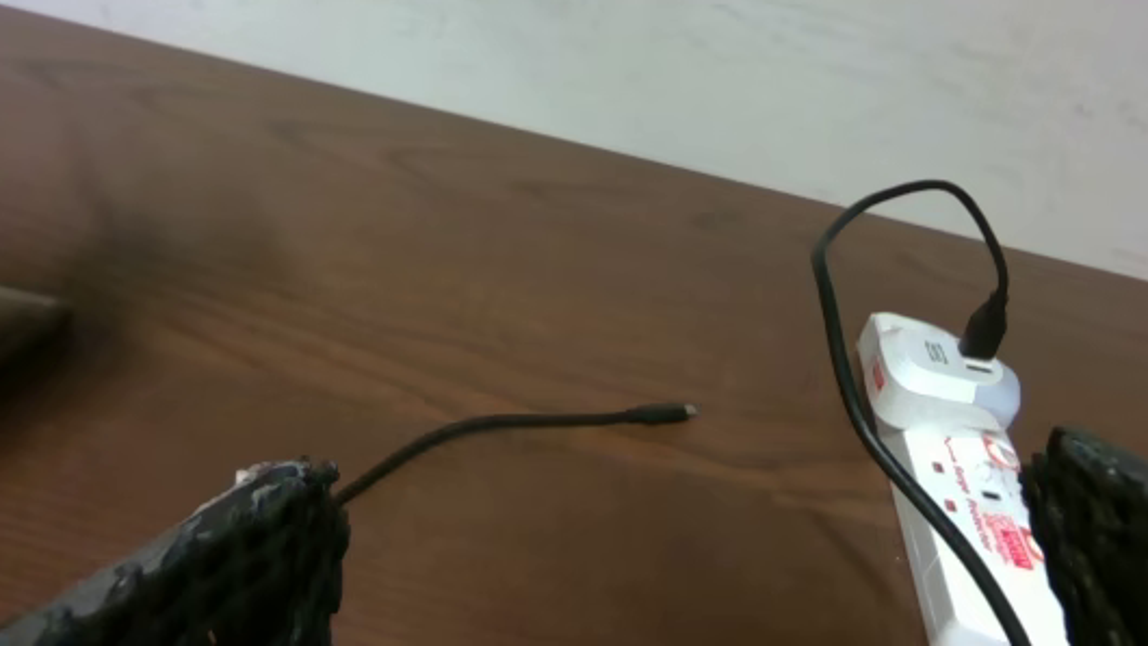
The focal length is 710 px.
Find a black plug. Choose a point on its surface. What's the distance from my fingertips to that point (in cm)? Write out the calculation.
Where the fingertips would meet: at (658, 511), depth ≈ 9.5 cm
Black plug: at (986, 324), depth ≈ 34.9 cm
Forward = object depth - fingertip depth = 34.9 - 9.5 = 25.4 cm
Right of the fingertips ≈ 16.3 cm
Down from the fingertips ≈ 0.1 cm
Total distance = √(forward² + right² + down²) = √(25.4² + 16.3² + 0.1²) = 30.2 cm
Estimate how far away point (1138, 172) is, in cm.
58.4
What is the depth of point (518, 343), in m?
0.371
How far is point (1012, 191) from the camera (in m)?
0.605
